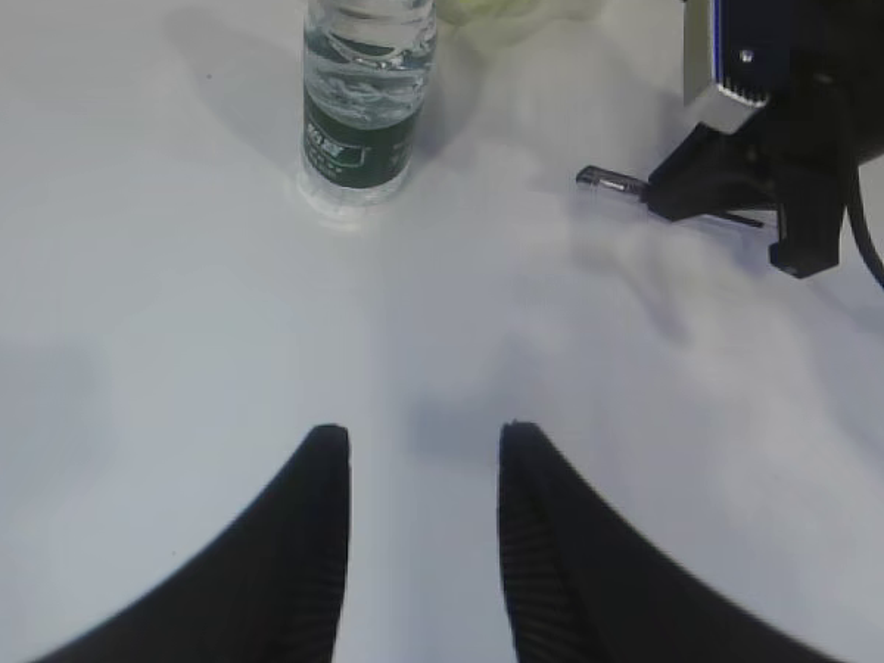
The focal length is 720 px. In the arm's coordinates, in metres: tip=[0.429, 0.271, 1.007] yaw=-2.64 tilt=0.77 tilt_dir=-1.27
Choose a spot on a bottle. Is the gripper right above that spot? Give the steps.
Bottle: at (372, 11)
Where the gripper would land: (321, 541)
Gap right in the image ~ -0.001 m
Gap up in the image ~ 0.187 m
Image right, in the arm's axes = (cos(yaw), sin(yaw)) = (cos(-2.64), sin(-2.64)) = (-0.877, -0.481)
Image up, in the arm's axes = (-sin(yaw), cos(yaw)) = (0.481, -0.877)
Move = gap right * image right + gap up * image up = -0.001 * (-0.877, -0.481) + 0.187 * (0.481, -0.877) = (0.091, -0.164) m
New position = tip + move = (0.429, 0.271) + (0.091, -0.164) = (0.520, 0.107) m
Distance to move = sqrt(0.091**2 + (-0.164)**2) = 0.188 m
Lined up (within 0.02 m)? 0.188 >= 0.02, so no
